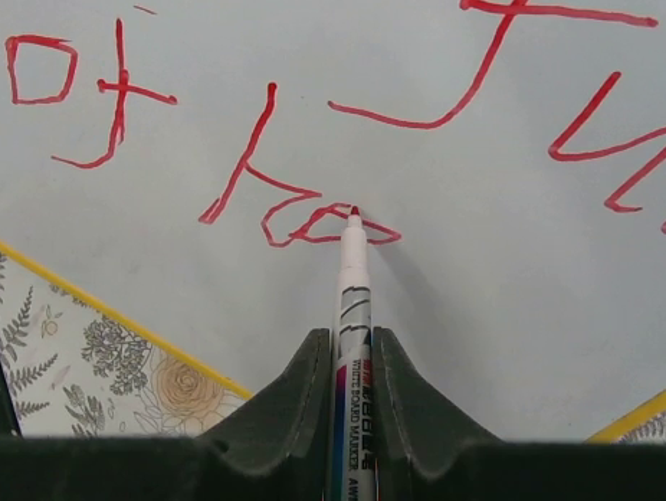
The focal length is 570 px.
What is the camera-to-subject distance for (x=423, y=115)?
16.0cm

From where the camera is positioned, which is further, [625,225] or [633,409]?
[633,409]

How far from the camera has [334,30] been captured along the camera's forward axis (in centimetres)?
15.7

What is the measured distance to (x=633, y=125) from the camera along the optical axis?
0.465 feet

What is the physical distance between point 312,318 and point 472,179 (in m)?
0.087

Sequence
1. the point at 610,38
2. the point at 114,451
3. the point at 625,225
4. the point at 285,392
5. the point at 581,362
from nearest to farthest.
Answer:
1. the point at 114,451
2. the point at 285,392
3. the point at 610,38
4. the point at 625,225
5. the point at 581,362

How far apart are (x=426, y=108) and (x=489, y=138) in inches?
0.77

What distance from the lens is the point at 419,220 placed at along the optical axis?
0.587 feet

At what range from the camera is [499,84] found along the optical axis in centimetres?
14.8

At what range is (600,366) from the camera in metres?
0.184

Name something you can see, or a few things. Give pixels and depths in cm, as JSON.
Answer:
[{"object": "slim white marker", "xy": [353, 278], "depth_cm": 15.4}]

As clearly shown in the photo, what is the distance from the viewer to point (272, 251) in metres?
0.208

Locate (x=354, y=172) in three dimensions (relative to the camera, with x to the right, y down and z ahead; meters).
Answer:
(0.007, -0.024, 0.178)

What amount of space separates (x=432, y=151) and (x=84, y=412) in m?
0.261

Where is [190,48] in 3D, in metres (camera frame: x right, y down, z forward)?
(-0.043, -0.061, 0.174)

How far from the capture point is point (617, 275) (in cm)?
16.5

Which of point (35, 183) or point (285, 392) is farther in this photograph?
point (35, 183)

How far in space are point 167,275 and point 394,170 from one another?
0.368 ft
